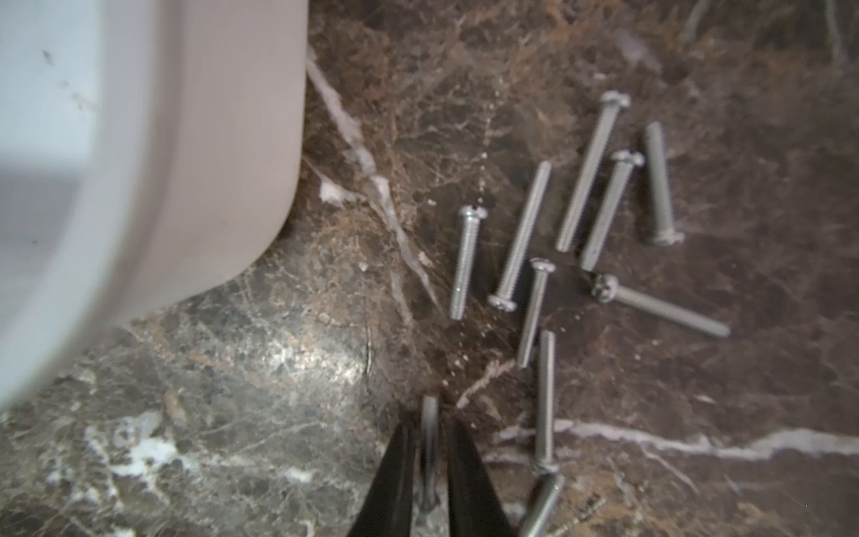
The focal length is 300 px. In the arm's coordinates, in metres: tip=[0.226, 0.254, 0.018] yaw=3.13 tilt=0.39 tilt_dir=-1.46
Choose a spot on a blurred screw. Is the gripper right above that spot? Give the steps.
Blurred screw: pixel (430, 446)
Spot straight below the gripper: (428, 428)
Offset right in the picture ≈ 0.001 m
Offset up in the picture ≈ -0.007 m
Picture right, in the arm's axes = (cos(yaw), sin(yaw)) = (cos(3.13), sin(3.13)) = (-1.000, 0.012)
Picture up, in the arm's axes = (-sin(yaw), cos(yaw)) = (-0.012, -1.000)
Move = offset right × picture right + offset up × picture up = 0.001 × (-1.000, 0.012) + (-0.007) × (-0.012, -1.000) = (-0.001, 0.007) m
New position = tip + move = (0.226, 0.254) + (-0.001, 0.007) = (0.225, 0.261) m
Length of the move = √((-0.001)² + 0.007²) = 0.007 m
Lined up (within 0.02 m)? 0.007 < 0.02, so yes
